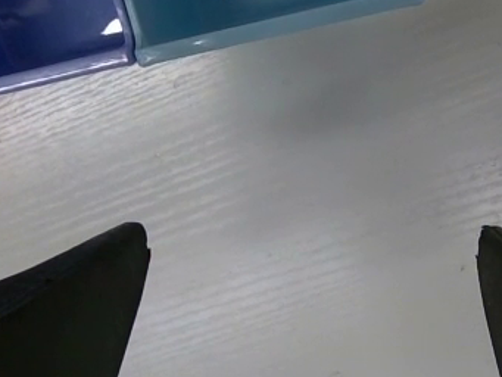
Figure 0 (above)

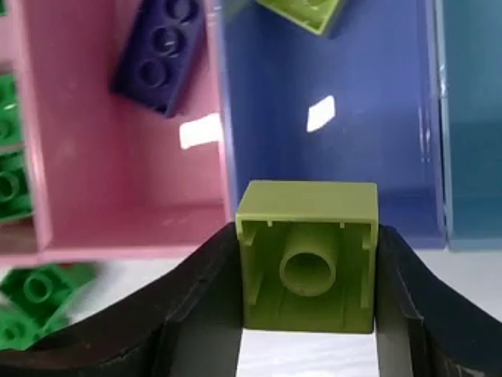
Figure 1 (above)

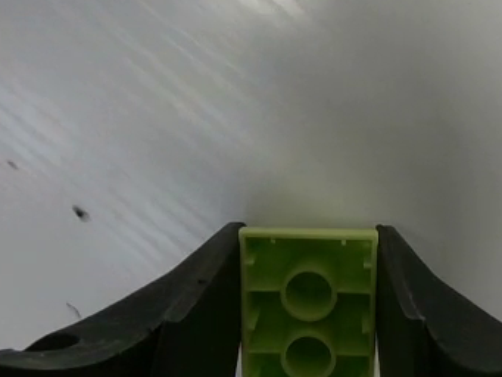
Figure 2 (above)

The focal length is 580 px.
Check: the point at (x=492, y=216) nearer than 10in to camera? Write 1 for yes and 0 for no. 1
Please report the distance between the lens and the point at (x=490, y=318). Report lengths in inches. 3.2
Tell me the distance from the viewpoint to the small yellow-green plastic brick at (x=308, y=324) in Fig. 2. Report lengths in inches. 5.3
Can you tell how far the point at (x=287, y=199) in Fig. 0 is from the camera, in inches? 9.3
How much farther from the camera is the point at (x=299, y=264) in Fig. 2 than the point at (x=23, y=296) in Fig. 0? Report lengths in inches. 1.1
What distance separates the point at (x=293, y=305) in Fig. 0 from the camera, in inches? 9.9
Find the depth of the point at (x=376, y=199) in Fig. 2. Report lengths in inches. 5.9
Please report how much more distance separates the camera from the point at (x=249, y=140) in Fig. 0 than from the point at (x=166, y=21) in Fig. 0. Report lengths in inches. 2.2
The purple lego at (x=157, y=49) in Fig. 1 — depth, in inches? 10.5
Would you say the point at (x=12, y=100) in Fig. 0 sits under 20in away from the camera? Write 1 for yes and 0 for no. 1
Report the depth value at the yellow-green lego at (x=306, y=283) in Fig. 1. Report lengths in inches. 5.1
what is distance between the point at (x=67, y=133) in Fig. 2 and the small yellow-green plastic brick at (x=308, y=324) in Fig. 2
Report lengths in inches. 3.1
